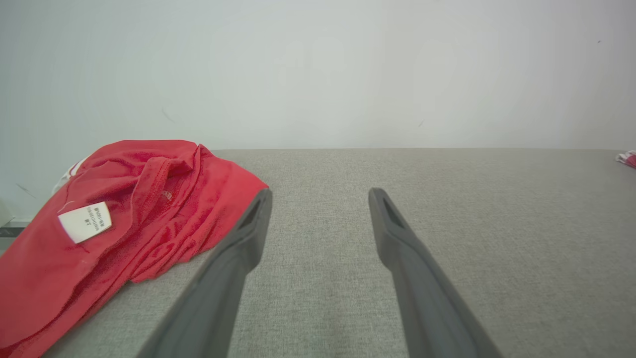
[request] How far does the camera sit from the white label located at (85, 221)?
A) 0.183 m
B) 0.324 m
[reply] A
[request] How far is the plain red garment located at (124, 213) from me, looking through this camera?
A) 0.124 m
B) 0.326 m
C) 0.077 m
D) 0.201 m
[reply] D
[request] Compare the depth of point (244, 45) and point (438, 167). Which is farther?
A) point (244, 45)
B) point (438, 167)
[reply] A
[request] 0.3 m — is point (301, 51) closer than that to the camera?
A) No
B) Yes
[reply] A
[request] Distance of point (355, 175) from the lens?
A) 0.320 m
B) 0.640 m
C) 1.283 m
[reply] A
[request] For this image, determine the depth of point (132, 288).
A) 0.185 m
B) 0.377 m
C) 0.770 m
[reply] A
